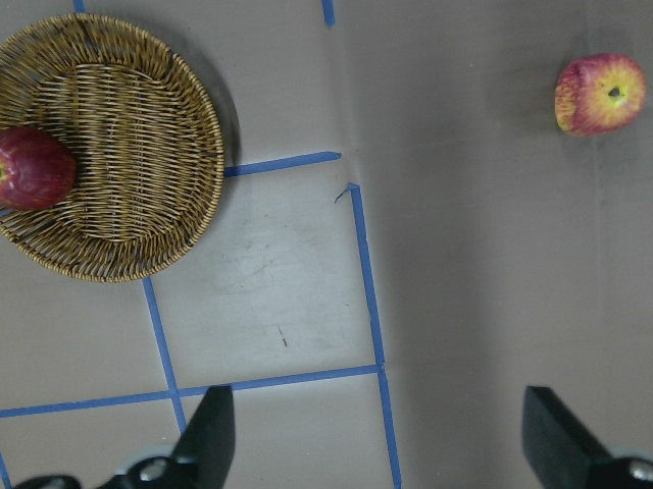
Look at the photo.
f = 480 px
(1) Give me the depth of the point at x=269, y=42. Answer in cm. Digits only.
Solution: 45
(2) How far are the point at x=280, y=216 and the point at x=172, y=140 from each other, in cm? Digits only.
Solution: 13
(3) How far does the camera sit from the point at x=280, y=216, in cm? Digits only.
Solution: 49
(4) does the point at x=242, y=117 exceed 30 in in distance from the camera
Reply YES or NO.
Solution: NO.
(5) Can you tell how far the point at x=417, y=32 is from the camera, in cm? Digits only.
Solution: 44
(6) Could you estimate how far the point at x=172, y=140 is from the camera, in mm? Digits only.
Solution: 471
